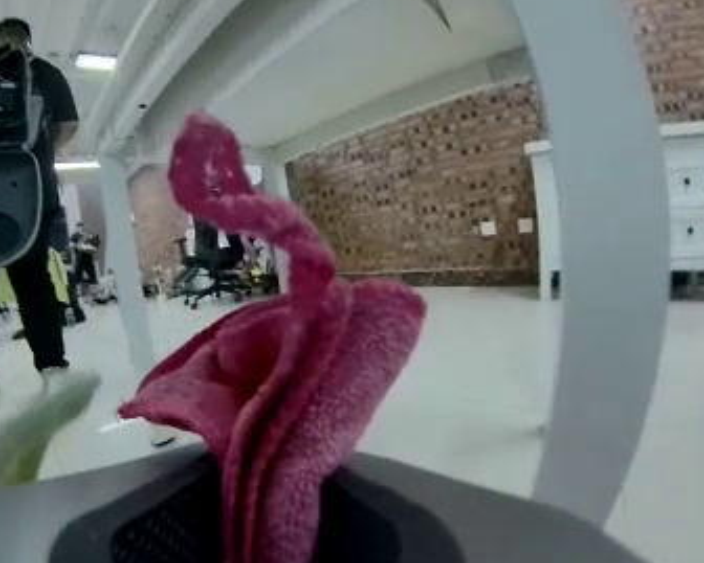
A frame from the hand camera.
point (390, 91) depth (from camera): 0.65m
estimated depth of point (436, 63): 0.55m
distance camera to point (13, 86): 0.56m
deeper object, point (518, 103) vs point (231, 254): point (231, 254)
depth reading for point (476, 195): 2.18m
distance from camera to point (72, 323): 2.14m
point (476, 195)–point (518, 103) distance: 0.67m
